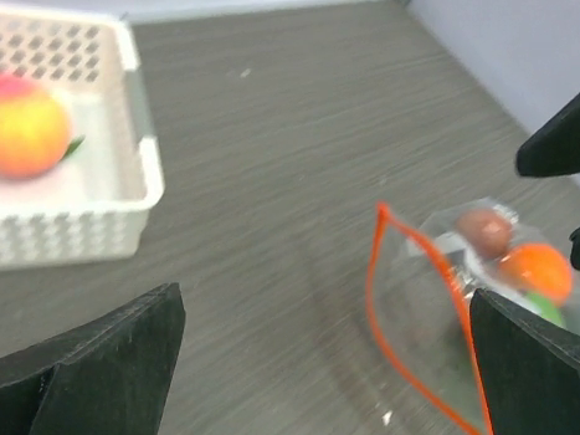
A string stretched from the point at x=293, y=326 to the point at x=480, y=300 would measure 11.9 inches.
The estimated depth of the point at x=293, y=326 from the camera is 16.7 inches.
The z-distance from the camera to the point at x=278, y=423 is 14.6 inches.
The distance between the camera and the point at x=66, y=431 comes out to 3.4 inches.
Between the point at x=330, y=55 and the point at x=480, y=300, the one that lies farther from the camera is the point at x=330, y=55.
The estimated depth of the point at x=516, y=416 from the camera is 4.2 inches.
